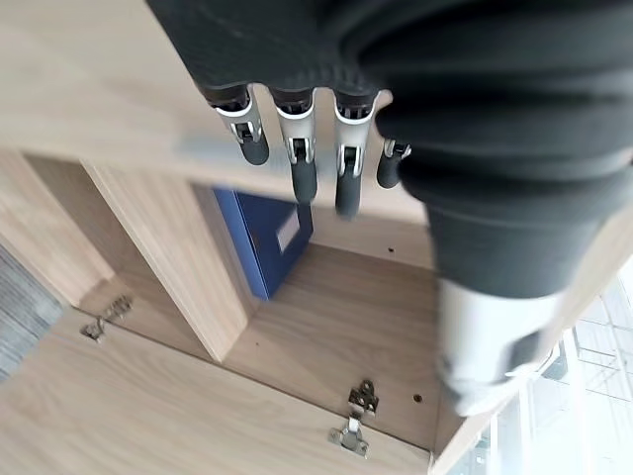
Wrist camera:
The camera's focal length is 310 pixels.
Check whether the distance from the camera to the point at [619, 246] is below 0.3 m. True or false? True.
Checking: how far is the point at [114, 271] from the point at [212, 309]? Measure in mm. A straight line from the point at [114, 271] to the point at [212, 309] would be 347 mm long.
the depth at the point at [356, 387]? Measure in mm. Looking through the camera, the point at [356, 387] is about 488 mm away.
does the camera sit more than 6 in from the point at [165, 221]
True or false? True.
